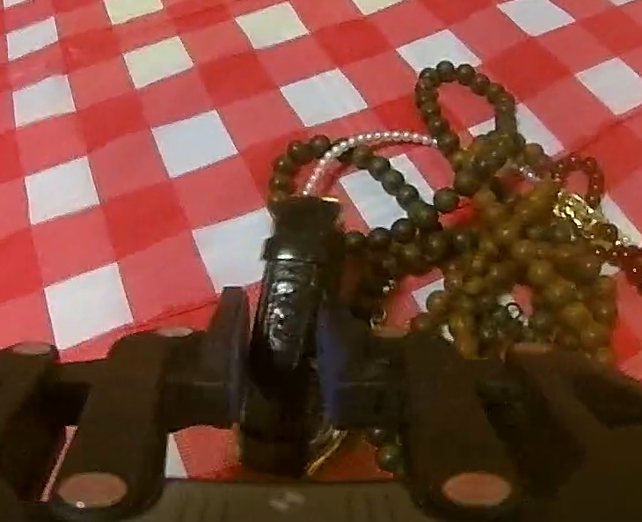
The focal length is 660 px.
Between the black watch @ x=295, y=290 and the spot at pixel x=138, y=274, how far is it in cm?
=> About 7.8 cm apart.
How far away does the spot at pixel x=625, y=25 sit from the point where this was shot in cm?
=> It's 25.9 cm away.
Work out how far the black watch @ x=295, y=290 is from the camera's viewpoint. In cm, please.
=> About 15.0 cm from the camera.
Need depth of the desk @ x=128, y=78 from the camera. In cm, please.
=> 26.2 cm.
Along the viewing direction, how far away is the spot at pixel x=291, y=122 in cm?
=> Estimated at 24.2 cm.
